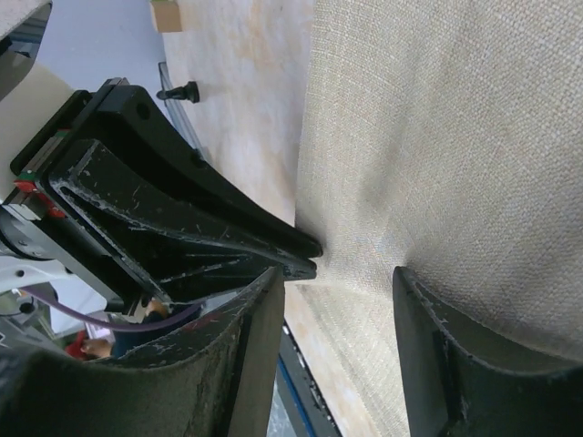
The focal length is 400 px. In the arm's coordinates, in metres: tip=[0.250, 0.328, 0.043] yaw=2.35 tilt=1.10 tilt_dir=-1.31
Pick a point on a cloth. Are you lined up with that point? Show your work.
Cloth: at (516, 164)
Where the gripper would land if lowered vertically: (395, 258)
Offset right in the picture ≈ 0.048 m
Offset up in the picture ≈ 0.051 m
Picture right, in the arm's axes = (cos(yaw), sin(yaw)) = (cos(2.35), sin(2.35)) = (-0.703, 0.711)
Picture up, in the arm's axes = (-sin(yaw), cos(yaw)) = (-0.711, -0.703)
Move = offset right × picture right + offset up × picture up = 0.048 × (-0.703, 0.711) + 0.051 × (-0.711, -0.703) = (-0.070, -0.002) m
Goal = tip + move = (0.250, 0.328) + (-0.070, -0.002) = (0.180, 0.326) m
Distance to move = √((-0.070)² + (-0.002)²) = 0.070 m
Lined up (within 0.02 m)? 0.070 ≥ 0.02, so no
